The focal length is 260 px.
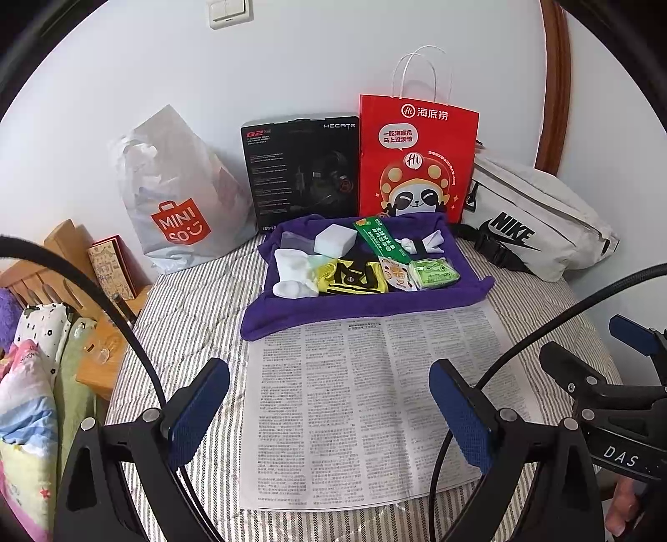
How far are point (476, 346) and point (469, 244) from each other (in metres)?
0.265

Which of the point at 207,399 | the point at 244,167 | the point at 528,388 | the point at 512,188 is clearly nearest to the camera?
the point at 207,399

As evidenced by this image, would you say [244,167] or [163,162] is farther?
[244,167]

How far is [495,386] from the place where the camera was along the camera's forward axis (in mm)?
268

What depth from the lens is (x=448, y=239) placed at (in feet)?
1.460

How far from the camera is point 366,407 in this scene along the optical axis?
27.2 cm

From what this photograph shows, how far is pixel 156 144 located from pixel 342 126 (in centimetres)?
30.3

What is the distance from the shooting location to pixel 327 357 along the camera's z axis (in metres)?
0.323

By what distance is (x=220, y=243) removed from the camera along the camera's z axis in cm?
46.0

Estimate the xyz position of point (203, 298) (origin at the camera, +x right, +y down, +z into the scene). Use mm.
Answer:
(-220, 16, 410)

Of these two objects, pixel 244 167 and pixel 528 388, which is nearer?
pixel 528 388

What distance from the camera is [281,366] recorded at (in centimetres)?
31.6

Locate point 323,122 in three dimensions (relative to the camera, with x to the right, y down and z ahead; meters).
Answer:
(-0.010, -0.285, 0.372)

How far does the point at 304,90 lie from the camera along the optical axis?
0.394 meters

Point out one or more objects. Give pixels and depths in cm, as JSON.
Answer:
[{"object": "white sock", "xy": [291, 273], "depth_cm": 37.1}]

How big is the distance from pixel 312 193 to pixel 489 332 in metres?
0.396

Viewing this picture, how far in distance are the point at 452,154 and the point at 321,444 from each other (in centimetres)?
51.7

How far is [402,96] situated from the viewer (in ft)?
1.345
